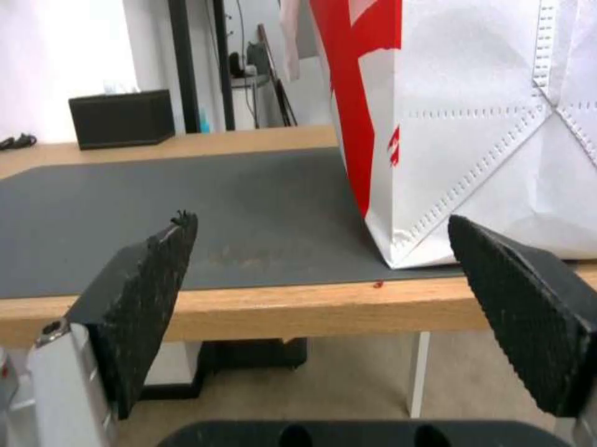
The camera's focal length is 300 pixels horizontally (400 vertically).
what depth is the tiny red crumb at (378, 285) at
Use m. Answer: ~0.256 metres
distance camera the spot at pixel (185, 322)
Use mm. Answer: ~251 millimetres
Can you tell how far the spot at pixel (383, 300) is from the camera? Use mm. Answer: ~242 millimetres
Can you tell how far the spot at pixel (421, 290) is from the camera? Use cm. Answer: ~24.7 centimetres
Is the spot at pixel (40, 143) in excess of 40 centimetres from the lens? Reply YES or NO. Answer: YES
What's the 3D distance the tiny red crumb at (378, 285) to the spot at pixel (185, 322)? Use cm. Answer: ~16.3 centimetres
